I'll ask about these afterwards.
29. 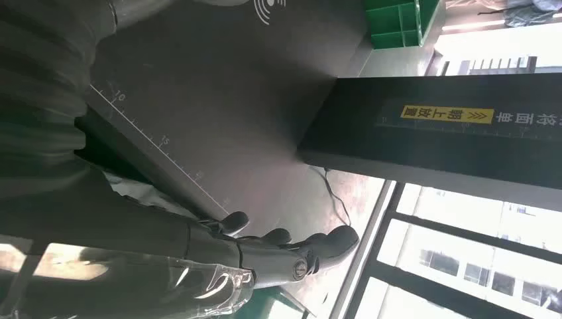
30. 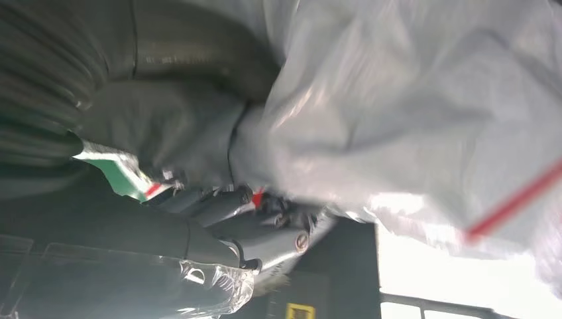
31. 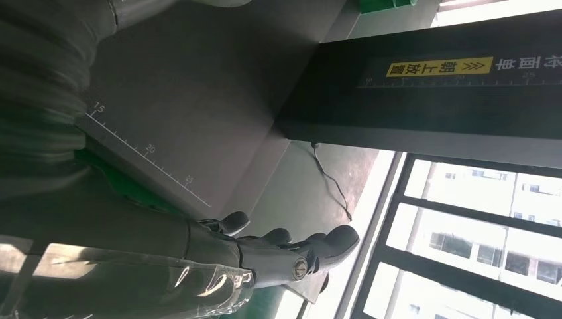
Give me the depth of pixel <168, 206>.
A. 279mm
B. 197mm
A. 279mm
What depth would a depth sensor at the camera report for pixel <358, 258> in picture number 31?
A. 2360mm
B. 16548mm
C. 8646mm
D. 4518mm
A. 2360mm
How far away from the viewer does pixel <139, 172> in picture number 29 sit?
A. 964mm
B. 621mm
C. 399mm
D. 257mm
D. 257mm
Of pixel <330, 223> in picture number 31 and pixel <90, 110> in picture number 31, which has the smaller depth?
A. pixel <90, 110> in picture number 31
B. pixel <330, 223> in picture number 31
A. pixel <90, 110> in picture number 31
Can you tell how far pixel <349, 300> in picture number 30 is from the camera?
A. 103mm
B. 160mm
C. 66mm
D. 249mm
D. 249mm
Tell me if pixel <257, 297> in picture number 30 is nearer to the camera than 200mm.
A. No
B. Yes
A. No
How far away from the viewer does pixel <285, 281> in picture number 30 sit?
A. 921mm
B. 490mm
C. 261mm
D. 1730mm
C. 261mm
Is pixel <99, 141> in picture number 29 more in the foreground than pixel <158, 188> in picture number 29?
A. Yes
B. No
A. Yes
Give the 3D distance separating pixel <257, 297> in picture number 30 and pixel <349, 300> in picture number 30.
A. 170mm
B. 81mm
B. 81mm
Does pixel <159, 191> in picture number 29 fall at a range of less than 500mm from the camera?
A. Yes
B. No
A. Yes
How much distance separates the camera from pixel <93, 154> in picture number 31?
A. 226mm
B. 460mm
A. 226mm
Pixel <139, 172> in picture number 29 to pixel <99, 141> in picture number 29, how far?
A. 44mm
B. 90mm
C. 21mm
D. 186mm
A. 44mm
